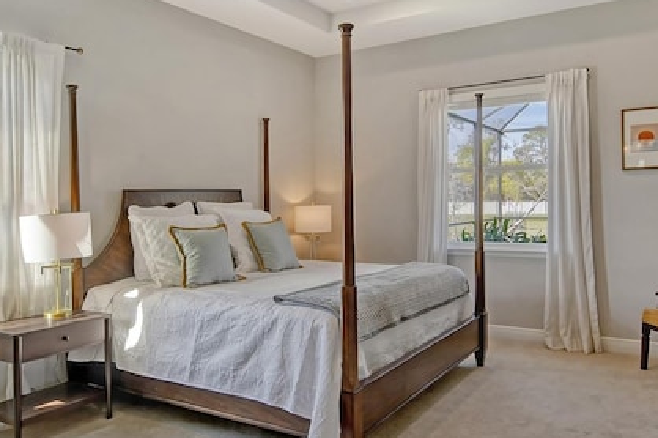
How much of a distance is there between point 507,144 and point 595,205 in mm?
955

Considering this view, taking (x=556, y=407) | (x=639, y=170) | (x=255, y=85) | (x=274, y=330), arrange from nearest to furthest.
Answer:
(x=274, y=330), (x=556, y=407), (x=639, y=170), (x=255, y=85)

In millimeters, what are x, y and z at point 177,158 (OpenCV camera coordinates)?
(-1192, -480, 4507)

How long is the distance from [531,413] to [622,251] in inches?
72.8

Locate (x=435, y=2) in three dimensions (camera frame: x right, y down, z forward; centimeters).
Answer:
(87, -178, 461)

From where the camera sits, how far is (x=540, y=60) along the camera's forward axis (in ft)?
15.5

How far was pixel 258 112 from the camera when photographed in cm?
531

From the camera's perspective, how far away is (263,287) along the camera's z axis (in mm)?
3383

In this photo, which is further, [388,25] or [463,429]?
[388,25]

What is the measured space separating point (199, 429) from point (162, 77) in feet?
8.50

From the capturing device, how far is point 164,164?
440 cm

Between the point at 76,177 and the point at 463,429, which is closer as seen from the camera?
the point at 463,429

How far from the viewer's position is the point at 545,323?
4.70 metres

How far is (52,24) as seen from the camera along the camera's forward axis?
143 inches

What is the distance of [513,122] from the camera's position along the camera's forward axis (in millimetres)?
5032

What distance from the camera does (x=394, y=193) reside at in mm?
5567

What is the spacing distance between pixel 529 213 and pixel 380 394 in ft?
9.17

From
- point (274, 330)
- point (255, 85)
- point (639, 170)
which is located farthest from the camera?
point (255, 85)

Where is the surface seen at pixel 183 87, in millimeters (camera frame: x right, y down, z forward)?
(-1158, -1050, 4547)

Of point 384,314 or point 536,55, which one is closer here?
point 384,314

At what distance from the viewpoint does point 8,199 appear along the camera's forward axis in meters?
3.31

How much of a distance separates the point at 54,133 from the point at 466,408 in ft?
9.84

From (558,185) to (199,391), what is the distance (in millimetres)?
3221
